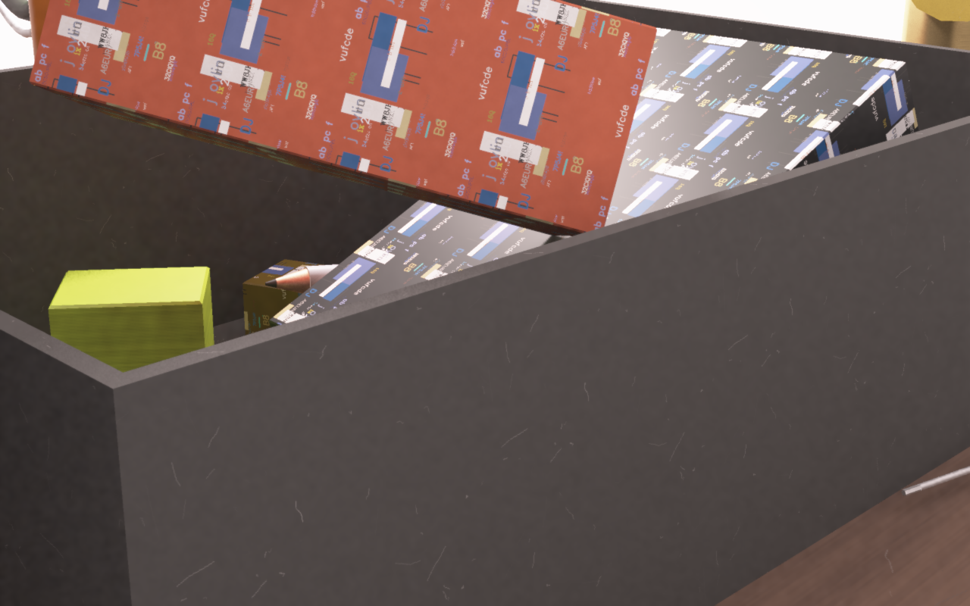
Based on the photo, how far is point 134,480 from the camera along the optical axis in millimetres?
354

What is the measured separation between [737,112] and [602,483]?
29.1 cm

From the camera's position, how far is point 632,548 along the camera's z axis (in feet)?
1.706

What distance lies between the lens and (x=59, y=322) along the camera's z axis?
67.6 centimetres

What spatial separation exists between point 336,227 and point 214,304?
98 mm

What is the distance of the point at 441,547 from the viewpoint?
444 mm

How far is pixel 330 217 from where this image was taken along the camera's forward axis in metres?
0.899

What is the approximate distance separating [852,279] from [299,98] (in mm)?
236

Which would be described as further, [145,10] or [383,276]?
[383,276]

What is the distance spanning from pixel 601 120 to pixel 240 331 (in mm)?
377

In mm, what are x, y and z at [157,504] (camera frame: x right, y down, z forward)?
(-82, 51, 361)

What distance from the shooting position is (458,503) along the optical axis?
445 millimetres

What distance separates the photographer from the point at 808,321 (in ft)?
1.869

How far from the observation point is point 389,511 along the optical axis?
1.388 ft

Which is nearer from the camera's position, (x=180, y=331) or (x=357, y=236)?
(x=180, y=331)

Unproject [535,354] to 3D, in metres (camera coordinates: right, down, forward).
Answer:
(0.016, 0.016, 0.453)

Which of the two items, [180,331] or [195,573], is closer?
[195,573]
